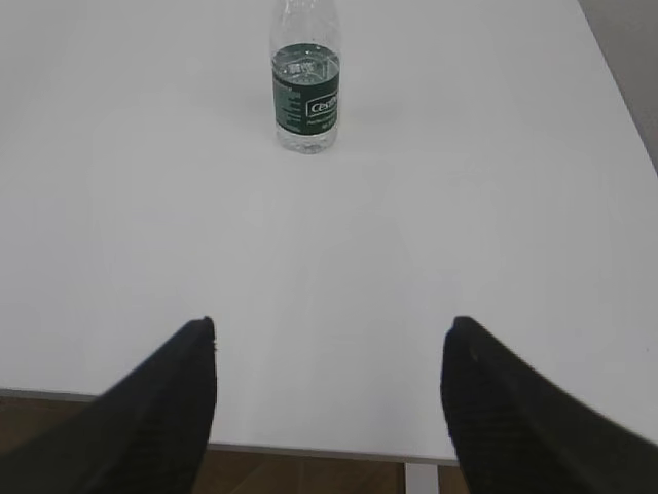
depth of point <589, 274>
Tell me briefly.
The depth is 40.1 centimetres.
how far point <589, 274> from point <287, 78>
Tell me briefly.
28.8 centimetres
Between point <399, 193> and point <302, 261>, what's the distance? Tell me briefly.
~11.2 centimetres
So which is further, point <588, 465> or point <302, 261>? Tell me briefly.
Point <302, 261> is further.
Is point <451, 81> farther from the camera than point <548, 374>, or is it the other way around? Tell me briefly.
I think point <451, 81>.
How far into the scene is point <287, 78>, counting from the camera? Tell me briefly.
41.5 centimetres from the camera.
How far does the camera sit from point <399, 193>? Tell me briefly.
Maybe 44.8 centimetres.
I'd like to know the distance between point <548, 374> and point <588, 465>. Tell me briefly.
Estimated: 31.7 centimetres.
